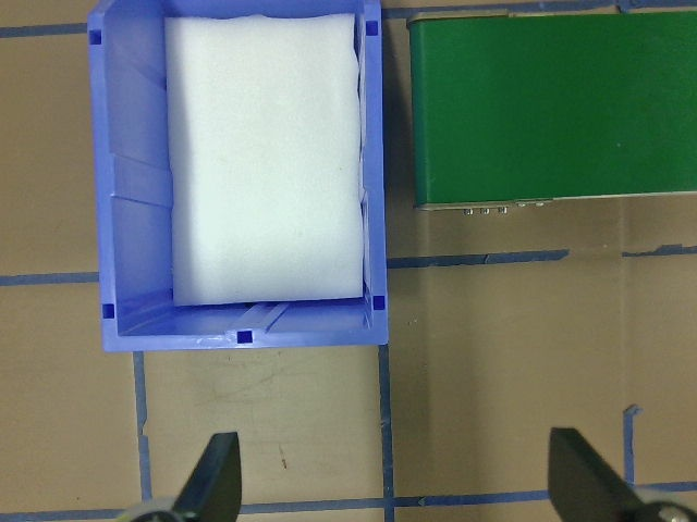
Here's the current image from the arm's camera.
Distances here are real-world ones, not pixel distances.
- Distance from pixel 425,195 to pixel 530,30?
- about 16.2 centimetres
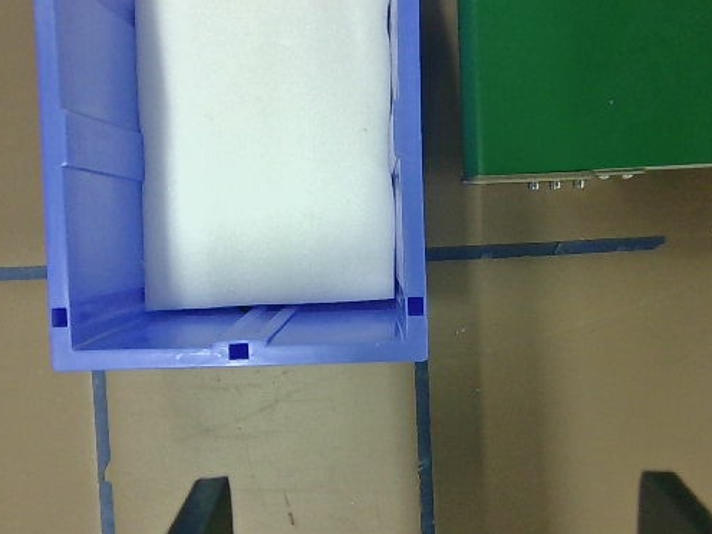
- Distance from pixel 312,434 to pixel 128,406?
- about 15.4 centimetres
